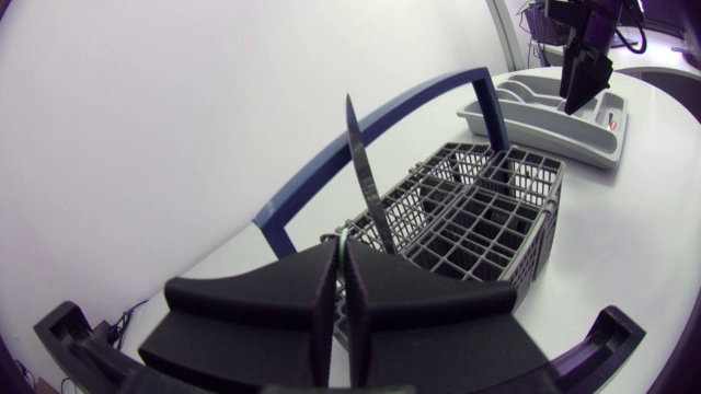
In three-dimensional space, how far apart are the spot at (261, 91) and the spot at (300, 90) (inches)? 4.1 inches
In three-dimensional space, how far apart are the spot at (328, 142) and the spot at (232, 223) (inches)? 13.4 inches
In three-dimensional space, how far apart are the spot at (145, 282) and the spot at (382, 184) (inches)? 27.8 inches
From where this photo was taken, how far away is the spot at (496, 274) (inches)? 5.3 inches
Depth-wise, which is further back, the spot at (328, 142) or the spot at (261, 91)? the spot at (328, 142)
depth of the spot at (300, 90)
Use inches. 24.3 inches
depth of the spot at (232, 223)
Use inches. 23.9 inches
